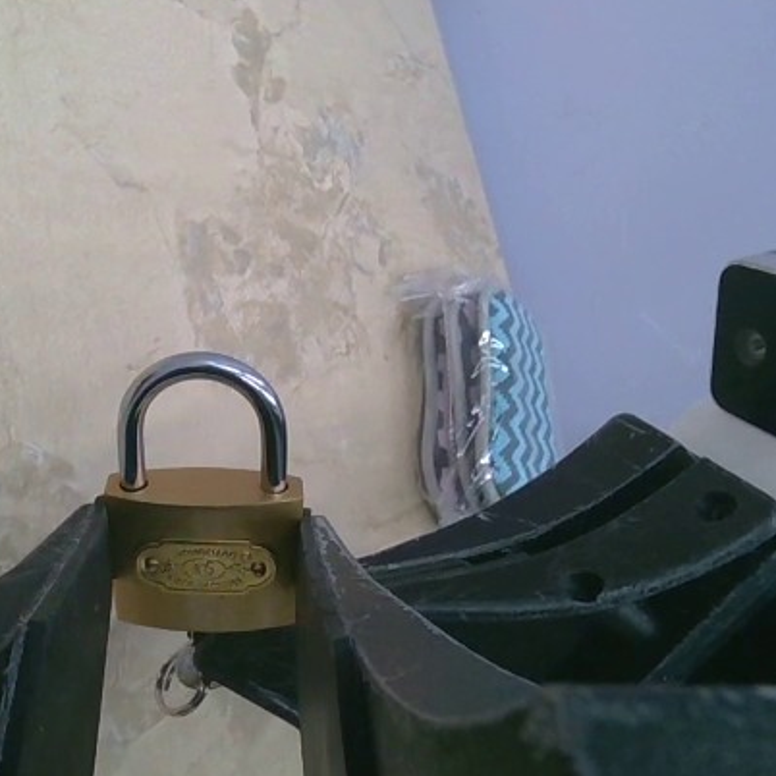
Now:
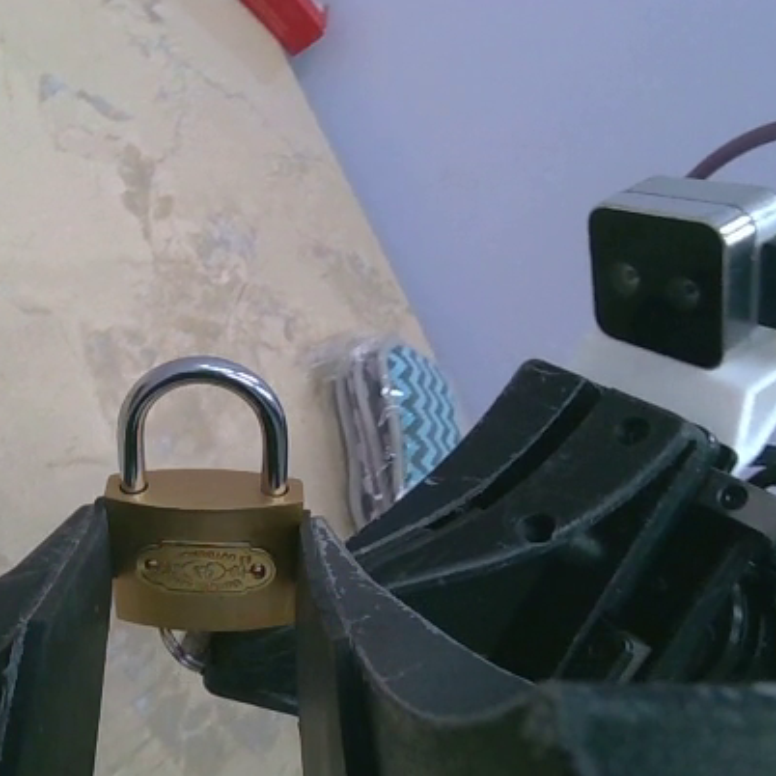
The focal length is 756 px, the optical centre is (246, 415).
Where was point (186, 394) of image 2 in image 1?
[275, 309]
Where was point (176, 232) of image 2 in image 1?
[285, 122]
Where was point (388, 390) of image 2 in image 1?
[487, 340]
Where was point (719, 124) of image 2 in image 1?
out of view
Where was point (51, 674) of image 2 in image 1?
on the gripper
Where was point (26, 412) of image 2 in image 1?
[109, 302]
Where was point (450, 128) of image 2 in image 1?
[584, 55]
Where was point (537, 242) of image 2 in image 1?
[654, 200]
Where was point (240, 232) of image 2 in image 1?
[348, 134]
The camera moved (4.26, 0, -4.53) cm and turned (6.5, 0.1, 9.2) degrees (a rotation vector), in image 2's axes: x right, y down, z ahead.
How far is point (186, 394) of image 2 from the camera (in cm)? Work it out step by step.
In image 1: (275, 309)
Lens distortion: small
Corrected for the turn = (275, 309) rotated by (-6.5, -0.1, -9.2) degrees = (263, 392)
Parallax in x = 263 - 186 = 77 px
Pixels from centre = 263 - 246 = 17 px
Depth = (focal length * move right - pixels from centre * move ahead) / parallax = (756 * 4.26 - 17 * (-4.53)) / 77 = (3220.56 - (-77.01)) / 77 = 3297.57 / 77 = 42.8 cm
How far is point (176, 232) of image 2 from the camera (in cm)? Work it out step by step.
In image 1: (285, 122)
Lens distortion: small
Corrected for the turn = (285, 122) rotated by (-6.5, -0.1, -9.2) degrees = (243, 214)
Parallax in x = 243 - 176 = 67 px
Pixels from centre = 243 - 246 = -3 px
Depth = (focal length * move right - pixels from centre * move ahead) / parallax = (756 * 4.26 - (-3) * (-4.53)) / 67 = (3220.56 - 13.59) / 67 = 3206.97 / 67 = 47.9 cm
